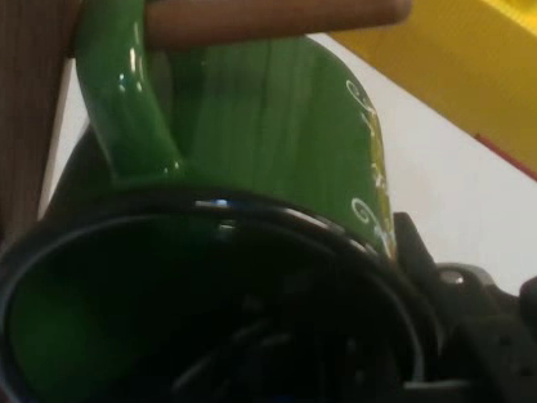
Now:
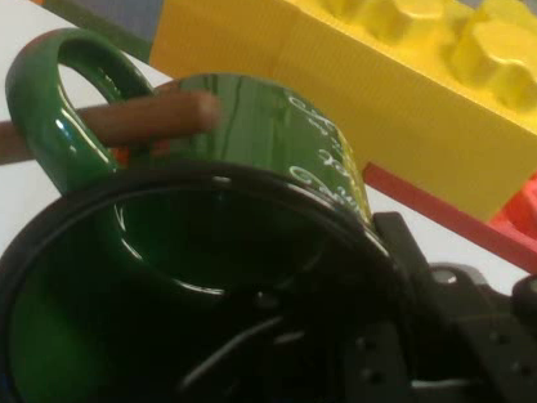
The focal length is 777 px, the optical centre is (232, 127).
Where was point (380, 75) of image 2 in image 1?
[505, 42]
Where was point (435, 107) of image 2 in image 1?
out of view
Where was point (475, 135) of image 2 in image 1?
out of view
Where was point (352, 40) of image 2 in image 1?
[480, 1]
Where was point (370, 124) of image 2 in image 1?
[485, 92]
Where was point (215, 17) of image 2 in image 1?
out of view
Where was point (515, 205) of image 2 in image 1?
out of view
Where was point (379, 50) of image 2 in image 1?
[508, 15]
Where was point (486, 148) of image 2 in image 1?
out of view
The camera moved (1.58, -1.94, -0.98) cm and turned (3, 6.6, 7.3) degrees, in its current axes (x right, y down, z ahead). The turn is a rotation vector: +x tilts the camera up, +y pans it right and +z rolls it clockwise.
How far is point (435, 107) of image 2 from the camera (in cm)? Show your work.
Match in image 1: out of view, so can't triangulate
Depth by eye ≈ 93.4 cm
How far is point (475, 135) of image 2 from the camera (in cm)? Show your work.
Match in image 1: out of view, so can't triangulate
Depth by eye ≈ 93.7 cm
